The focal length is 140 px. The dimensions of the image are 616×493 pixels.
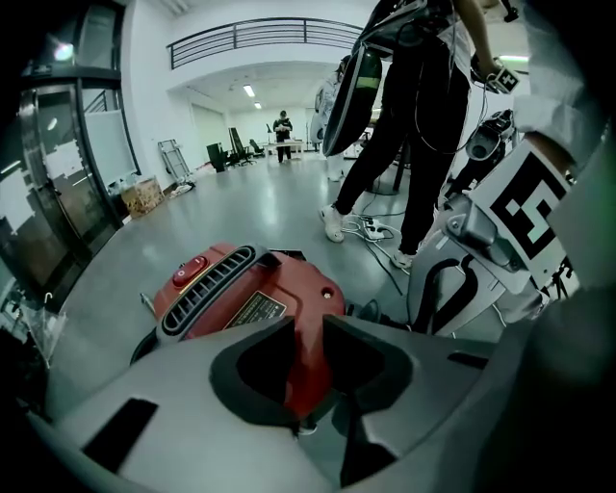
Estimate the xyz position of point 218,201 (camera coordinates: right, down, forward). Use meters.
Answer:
(-1.071, -0.525, 1.544)

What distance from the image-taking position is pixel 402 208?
1.313 m

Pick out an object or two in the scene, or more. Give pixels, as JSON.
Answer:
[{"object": "vacuum cleaner", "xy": [251, 290]}]

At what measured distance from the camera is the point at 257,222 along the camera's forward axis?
1.157 m

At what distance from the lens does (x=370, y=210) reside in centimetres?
129.2

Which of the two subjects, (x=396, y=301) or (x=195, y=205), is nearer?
(x=396, y=301)

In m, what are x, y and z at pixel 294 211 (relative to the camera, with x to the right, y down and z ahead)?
(-0.132, -0.309, 1.285)

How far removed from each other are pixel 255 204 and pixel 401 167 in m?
1.723

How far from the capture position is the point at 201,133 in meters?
3.145

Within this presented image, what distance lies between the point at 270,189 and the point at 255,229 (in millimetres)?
920

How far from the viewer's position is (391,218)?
46.31 inches

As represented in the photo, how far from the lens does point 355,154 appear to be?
11.723 feet

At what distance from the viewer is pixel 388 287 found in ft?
2.198

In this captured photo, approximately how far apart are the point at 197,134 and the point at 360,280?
5336mm

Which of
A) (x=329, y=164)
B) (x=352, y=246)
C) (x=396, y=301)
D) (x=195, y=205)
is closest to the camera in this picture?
(x=396, y=301)

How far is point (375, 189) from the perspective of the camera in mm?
1683

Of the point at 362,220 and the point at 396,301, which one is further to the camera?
the point at 362,220

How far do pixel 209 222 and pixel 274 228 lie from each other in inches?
26.48
